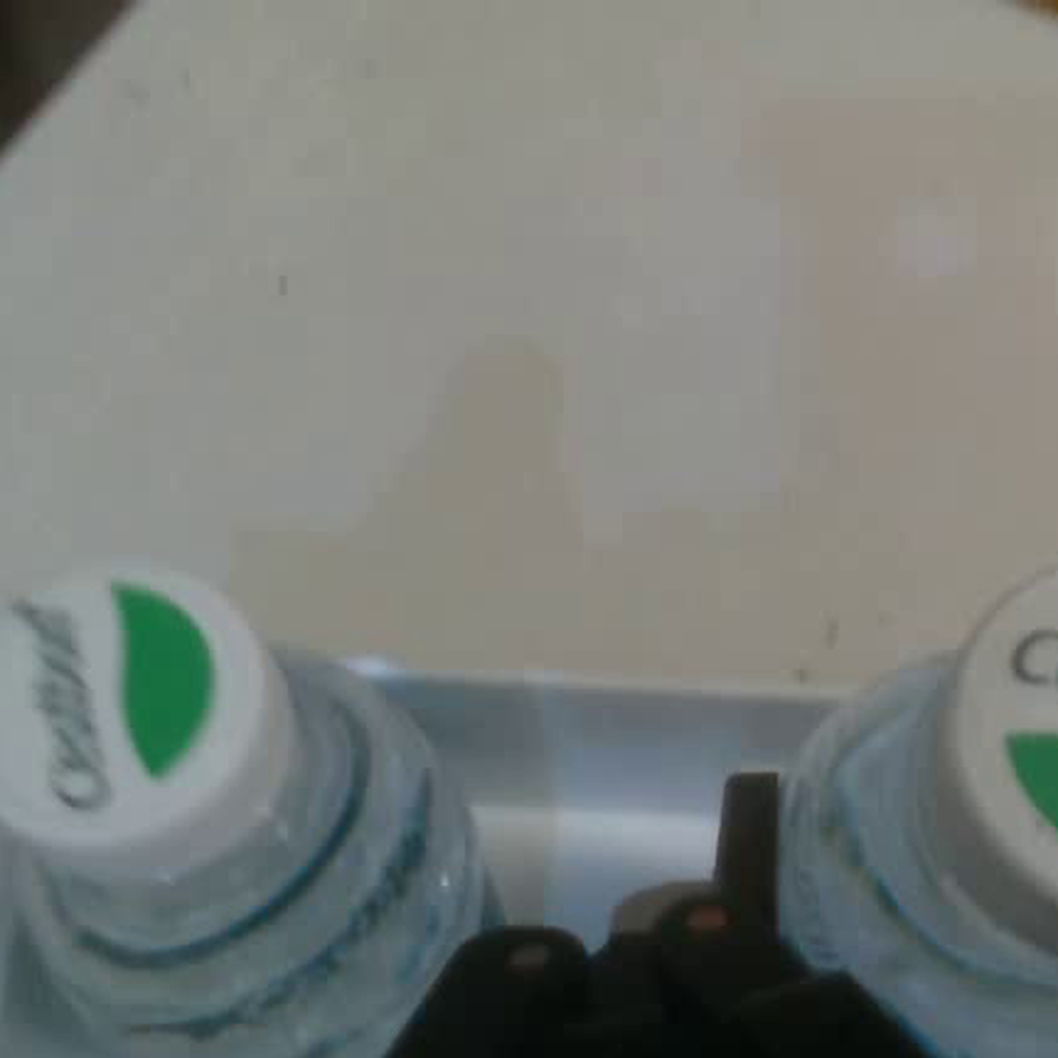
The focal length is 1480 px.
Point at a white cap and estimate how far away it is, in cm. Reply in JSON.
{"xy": [124, 707], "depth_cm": 15.3}
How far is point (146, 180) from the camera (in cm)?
41.6
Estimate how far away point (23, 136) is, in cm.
42.0
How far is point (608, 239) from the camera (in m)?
0.42
